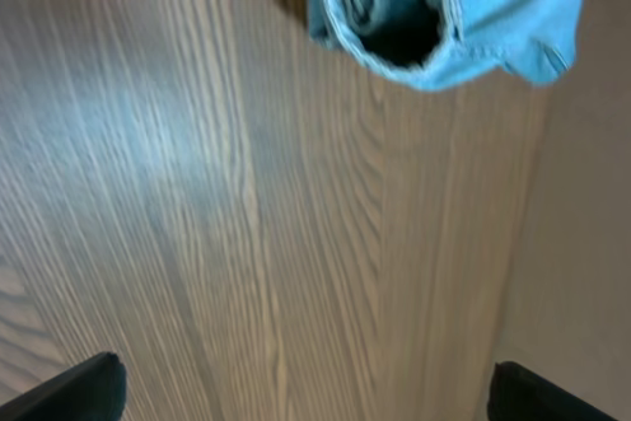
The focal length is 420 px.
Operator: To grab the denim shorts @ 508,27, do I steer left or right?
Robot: Right.
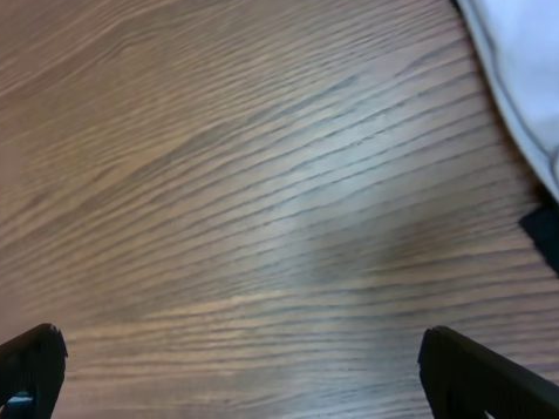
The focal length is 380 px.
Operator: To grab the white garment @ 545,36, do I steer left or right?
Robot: Right.
